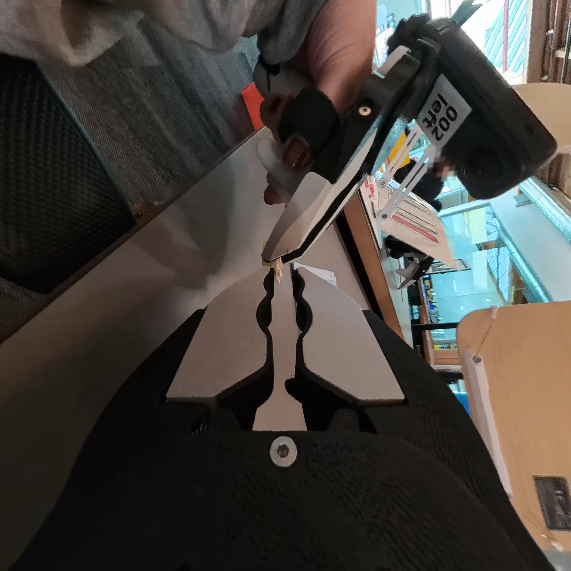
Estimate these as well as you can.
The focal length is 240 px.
[request] In this image, which is closer: the spot at pixel (321, 222) or the spot at pixel (143, 339)?
[reply] The spot at pixel (143, 339) sits closer.
[request] Work out which of the spot at pixel (524, 376) and the spot at pixel (517, 75) is closer to the camera.
[reply] I'd say the spot at pixel (524, 376).
[request] I want to know how far the spot at pixel (517, 75) is from the spot at pixel (431, 303).
[reply] They're about 4065 mm apart.
[request] How far does the camera sit from the spot at pixel (431, 303)?
[reply] About 4872 mm.
[request] How far back from the lens is the spot at pixel (538, 176)?
[reply] Maybe 4593 mm.
[request] What distance is the spot at pixel (376, 190) from the camera at?
[reply] 523 mm or so.
[request] Give an estimate of the distance between the spot at pixel (538, 176) and the spot at pixel (321, 222).
[reply] Close to 6859 mm.
